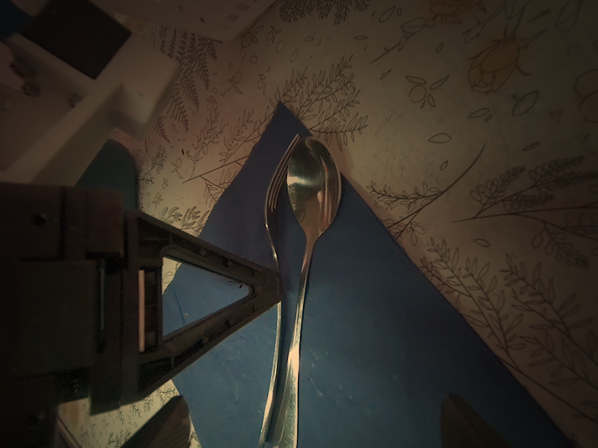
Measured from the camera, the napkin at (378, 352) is 138mm away.
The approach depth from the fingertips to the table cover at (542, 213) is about 38mm.
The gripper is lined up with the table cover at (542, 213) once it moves 82mm to the right and 48mm up.
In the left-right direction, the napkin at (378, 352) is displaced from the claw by 30mm to the right.
